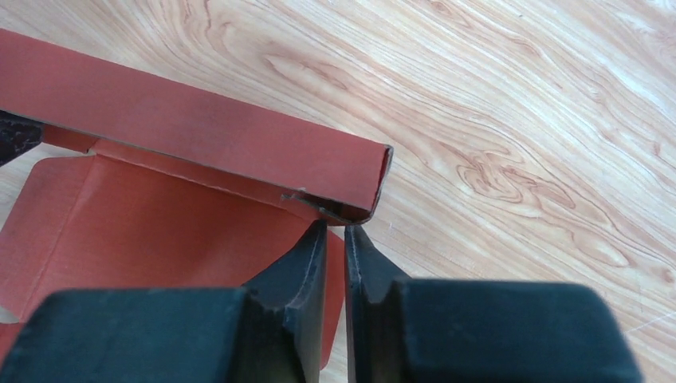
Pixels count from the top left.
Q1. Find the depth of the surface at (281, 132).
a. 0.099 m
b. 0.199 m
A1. a.

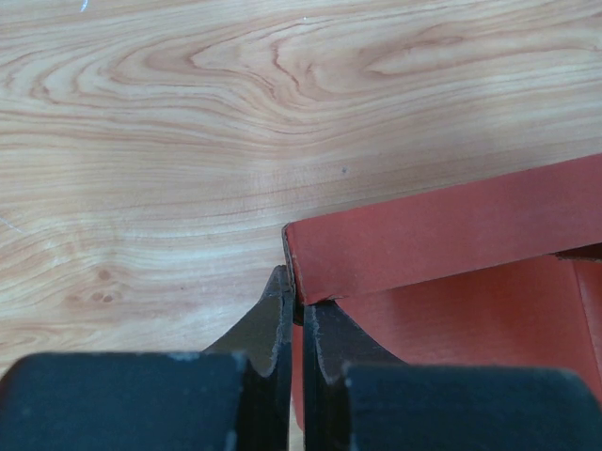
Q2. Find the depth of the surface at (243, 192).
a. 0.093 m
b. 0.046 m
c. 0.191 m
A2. c.

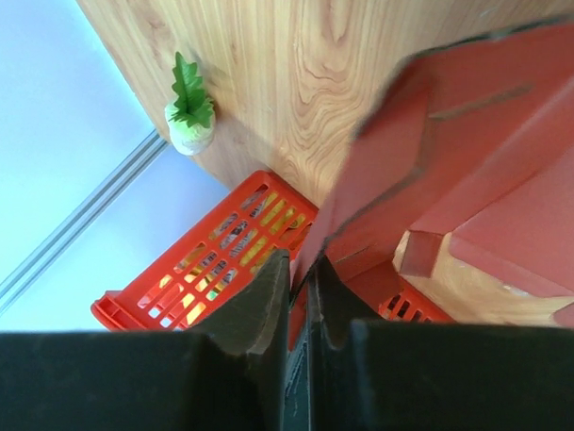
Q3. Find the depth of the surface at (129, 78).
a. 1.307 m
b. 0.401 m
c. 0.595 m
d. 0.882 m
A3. c.

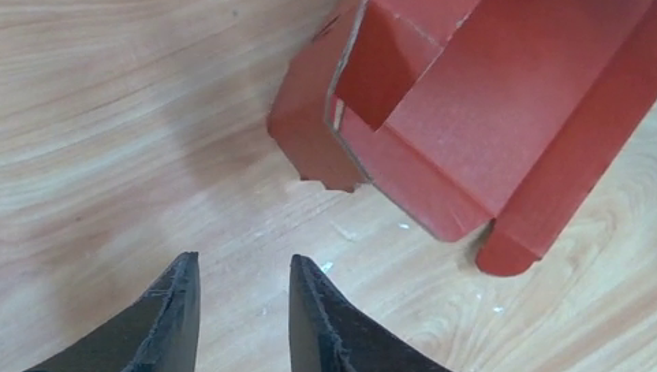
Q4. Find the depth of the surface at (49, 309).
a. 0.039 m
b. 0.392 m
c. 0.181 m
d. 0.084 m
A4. c.

